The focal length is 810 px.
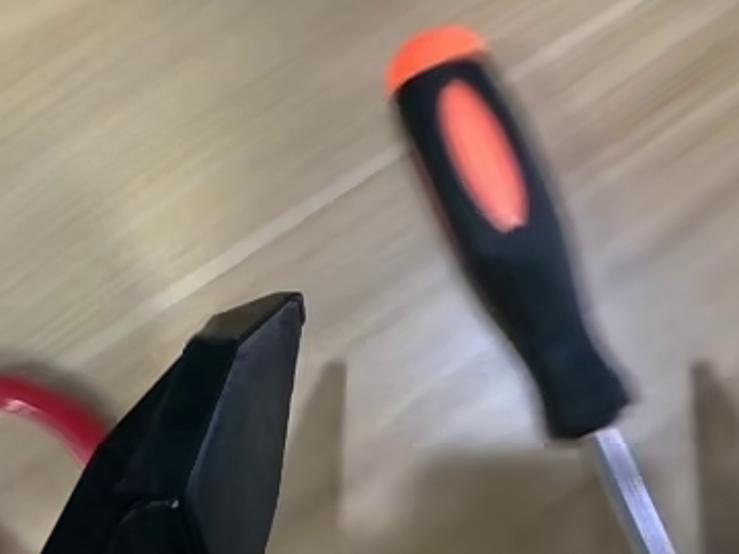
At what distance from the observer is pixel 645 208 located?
163 mm

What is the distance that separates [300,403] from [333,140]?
0.06 meters

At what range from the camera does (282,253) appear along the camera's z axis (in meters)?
0.18

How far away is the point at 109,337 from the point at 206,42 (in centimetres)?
7.0

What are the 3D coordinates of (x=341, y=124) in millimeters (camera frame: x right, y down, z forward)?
(-6, -34, 180)

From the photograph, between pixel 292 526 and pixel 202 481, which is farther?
pixel 292 526

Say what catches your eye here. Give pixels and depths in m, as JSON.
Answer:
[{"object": "black-and-orange-handled screwdriver", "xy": [510, 239], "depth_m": 0.150}]

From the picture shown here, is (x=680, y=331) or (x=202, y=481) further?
(x=680, y=331)

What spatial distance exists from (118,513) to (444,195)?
92 mm

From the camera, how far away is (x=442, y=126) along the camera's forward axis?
15.4 centimetres

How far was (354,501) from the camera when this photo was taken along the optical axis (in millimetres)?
161

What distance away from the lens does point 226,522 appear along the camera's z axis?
0.306ft

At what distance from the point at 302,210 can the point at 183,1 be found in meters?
0.06

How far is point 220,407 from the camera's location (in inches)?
3.73

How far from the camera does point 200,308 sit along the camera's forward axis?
0.18 meters

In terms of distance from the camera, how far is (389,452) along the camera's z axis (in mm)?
162

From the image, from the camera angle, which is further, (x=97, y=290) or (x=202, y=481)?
(x=97, y=290)

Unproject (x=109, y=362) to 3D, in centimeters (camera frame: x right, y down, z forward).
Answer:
(-5.4, 1.8, 17.8)
